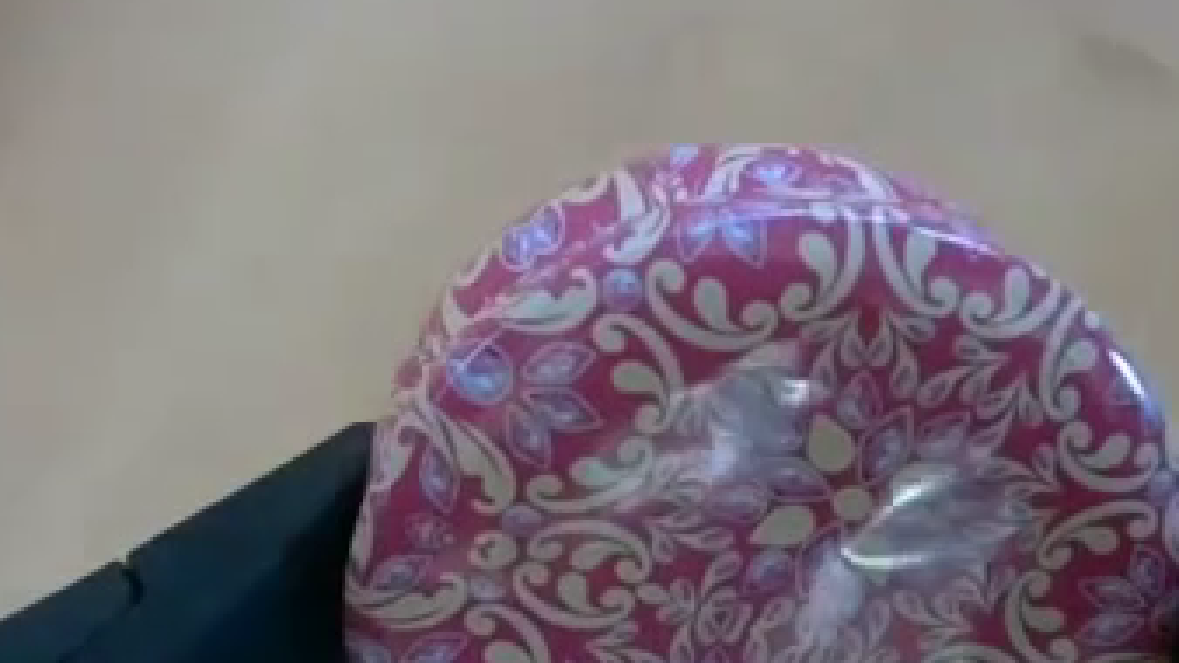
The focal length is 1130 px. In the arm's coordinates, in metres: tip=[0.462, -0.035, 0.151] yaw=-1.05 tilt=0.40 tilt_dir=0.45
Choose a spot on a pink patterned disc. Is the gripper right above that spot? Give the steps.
Pink patterned disc: at (765, 587)
Going straight down, the gripper lands at: (728, 476)
Gap right in the picture ≈ -0.001 m
Gap up in the picture ≈ -0.005 m
Picture right, in the arm's axes = (cos(yaw), sin(yaw)) = (cos(-1.05), sin(-1.05)) = (0.498, -0.867)
Picture up, in the arm's axes = (-sin(yaw), cos(yaw)) = (0.867, 0.498)
Move = gap right × picture right + gap up × picture up = -0.001 × (0.498, -0.867) + (-0.005) × (0.867, 0.498) = (-0.005, -0.002) m
Target = tip + move = (0.462, -0.035) + (-0.005, -0.002) = (0.457, -0.037) m
Length of the move = √((-0.005)² + (-0.002)²) = 0.005 m
Lined up (within 0.02 m)? 0.005 < 0.02, so yes
